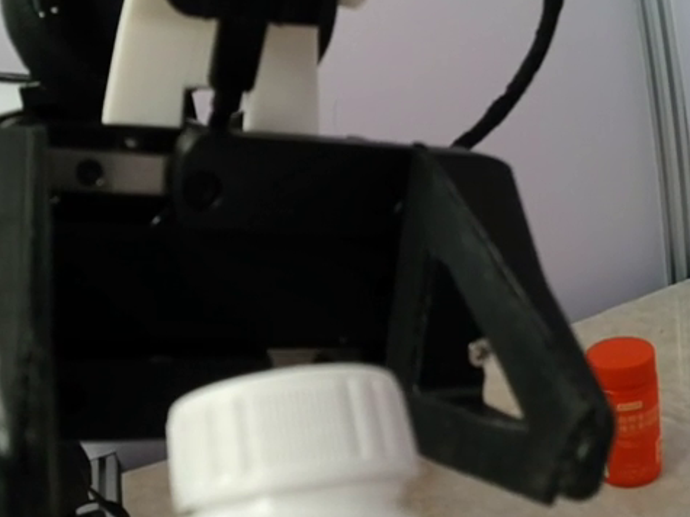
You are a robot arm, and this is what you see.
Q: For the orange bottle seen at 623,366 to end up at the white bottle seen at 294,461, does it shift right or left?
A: left
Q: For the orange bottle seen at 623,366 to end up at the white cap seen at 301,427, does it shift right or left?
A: left
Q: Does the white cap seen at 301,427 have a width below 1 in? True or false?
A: true
